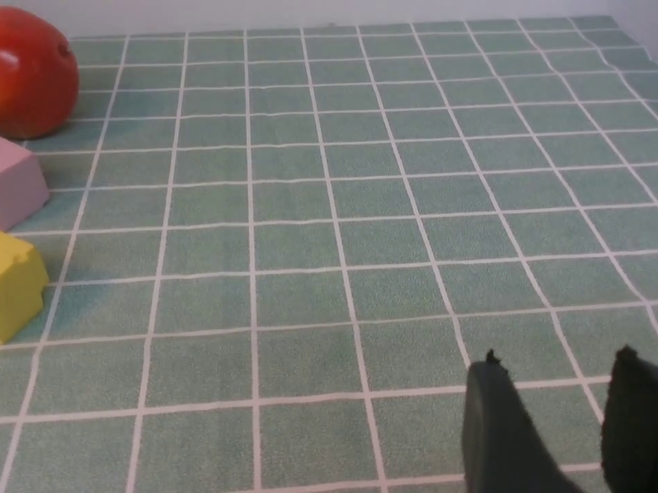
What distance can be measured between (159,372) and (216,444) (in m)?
0.046

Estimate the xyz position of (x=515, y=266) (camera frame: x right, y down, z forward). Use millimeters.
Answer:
(97, 11, 329)

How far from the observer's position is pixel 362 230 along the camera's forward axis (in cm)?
34.8

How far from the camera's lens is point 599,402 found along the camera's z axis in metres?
0.266

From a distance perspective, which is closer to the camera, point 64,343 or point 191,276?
point 64,343

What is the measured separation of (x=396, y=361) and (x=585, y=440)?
0.082 meters

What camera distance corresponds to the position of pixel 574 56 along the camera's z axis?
519 mm

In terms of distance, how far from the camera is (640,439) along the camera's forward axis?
97 millimetres

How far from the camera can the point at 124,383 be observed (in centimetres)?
26.7

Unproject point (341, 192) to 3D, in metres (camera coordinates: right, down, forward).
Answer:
(0.008, -0.033, 0.375)

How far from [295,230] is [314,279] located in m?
0.041

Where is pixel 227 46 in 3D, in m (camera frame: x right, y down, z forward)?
(-0.084, -0.167, 0.520)

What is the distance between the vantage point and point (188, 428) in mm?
251

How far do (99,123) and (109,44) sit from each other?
0.126 meters

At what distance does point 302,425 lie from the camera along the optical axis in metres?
0.253

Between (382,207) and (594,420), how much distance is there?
161 millimetres

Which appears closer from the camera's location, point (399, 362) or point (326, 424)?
point (326, 424)

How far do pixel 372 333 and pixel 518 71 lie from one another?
301mm

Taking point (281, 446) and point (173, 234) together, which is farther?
point (173, 234)

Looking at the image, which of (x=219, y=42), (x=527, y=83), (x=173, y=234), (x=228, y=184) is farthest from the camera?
(x=219, y=42)

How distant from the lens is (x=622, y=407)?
0.103 metres

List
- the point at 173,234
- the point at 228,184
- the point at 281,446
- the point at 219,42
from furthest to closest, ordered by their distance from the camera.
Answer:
the point at 219,42, the point at 228,184, the point at 173,234, the point at 281,446

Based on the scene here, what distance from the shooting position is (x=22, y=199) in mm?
339
